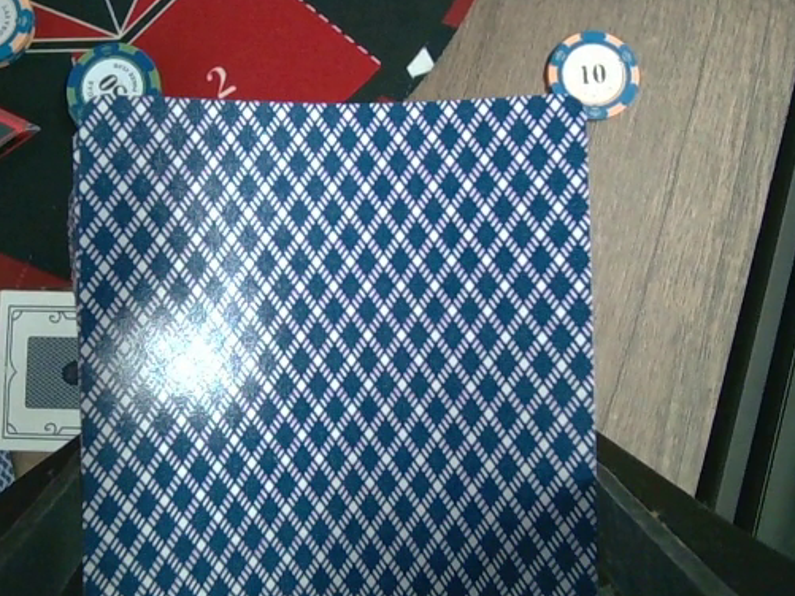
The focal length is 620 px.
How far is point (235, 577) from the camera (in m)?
0.05
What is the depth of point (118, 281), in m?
0.07
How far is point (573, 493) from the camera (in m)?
0.07
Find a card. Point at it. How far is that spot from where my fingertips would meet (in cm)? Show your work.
Where the fingertips would meet: pixel (340, 452), depth ≈ 9.5 cm
Card: pixel (35, 387), depth ≈ 25.0 cm
Forward = object depth − fingertip depth = 25.0 − 9.5 = 15.5 cm
Right of the fingertips ≈ -12.2 cm
Down from the fingertips ≈ 3.1 cm
Total distance = √(forward² + right² + down²) = √(15.5² + (-12.2)² + 3.1²) = 20.0 cm
